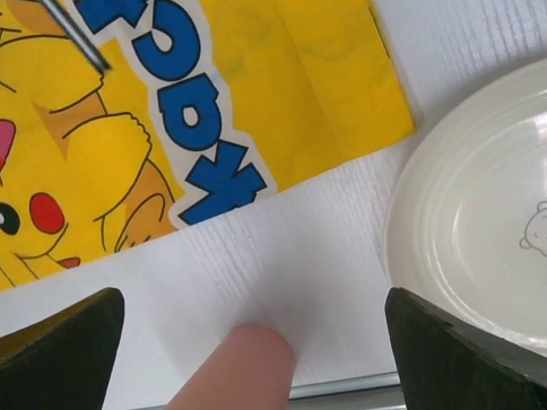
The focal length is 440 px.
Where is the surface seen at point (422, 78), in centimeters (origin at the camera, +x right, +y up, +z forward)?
(8.1, 6.8, 24.6)

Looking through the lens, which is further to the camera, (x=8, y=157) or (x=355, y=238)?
(x=8, y=157)

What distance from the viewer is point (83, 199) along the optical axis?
1.113 ft

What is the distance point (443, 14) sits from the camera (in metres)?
0.233

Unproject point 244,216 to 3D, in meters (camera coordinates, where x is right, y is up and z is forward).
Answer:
(-0.020, -0.008, 0.306)

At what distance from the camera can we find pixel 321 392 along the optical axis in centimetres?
34.7

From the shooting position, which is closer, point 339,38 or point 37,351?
point 37,351

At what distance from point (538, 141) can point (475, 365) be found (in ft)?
0.620

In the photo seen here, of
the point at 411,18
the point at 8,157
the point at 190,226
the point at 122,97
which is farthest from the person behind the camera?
the point at 8,157

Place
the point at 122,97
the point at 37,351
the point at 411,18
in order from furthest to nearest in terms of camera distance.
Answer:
the point at 122,97 → the point at 411,18 → the point at 37,351

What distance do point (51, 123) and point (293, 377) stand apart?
0.875ft

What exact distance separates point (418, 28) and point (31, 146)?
28.0cm

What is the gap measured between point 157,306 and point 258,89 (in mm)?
196

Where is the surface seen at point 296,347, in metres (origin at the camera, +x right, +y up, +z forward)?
(0.018, -0.109, 0.334)

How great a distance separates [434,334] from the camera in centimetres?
10.8

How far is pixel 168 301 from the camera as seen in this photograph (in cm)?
35.3

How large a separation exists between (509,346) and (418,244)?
179 millimetres

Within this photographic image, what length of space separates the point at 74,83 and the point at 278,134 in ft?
0.486

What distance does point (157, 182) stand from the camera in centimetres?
31.5

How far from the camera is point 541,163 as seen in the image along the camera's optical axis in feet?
0.784

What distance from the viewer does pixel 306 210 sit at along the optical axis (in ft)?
0.956

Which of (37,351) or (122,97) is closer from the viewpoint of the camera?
(37,351)

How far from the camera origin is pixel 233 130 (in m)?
0.285
